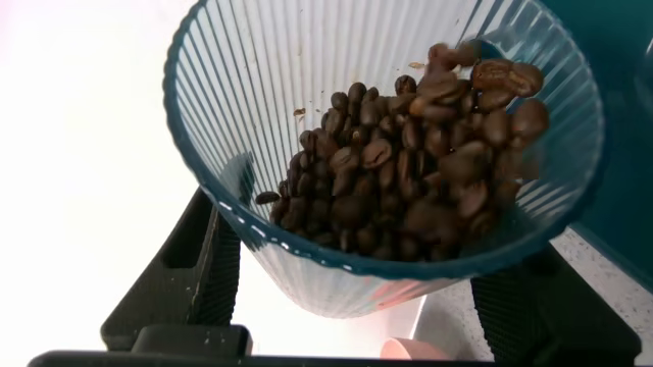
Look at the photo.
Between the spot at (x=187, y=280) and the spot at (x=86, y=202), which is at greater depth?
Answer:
The spot at (x=86, y=202).
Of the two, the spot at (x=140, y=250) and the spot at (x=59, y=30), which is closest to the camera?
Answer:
The spot at (x=59, y=30).
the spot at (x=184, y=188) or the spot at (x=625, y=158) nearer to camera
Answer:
The spot at (x=625, y=158).
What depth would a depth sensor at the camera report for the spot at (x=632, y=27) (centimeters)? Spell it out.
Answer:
Seventeen centimetres.
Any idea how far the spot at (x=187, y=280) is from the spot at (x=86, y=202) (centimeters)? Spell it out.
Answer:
Thirty-eight centimetres.
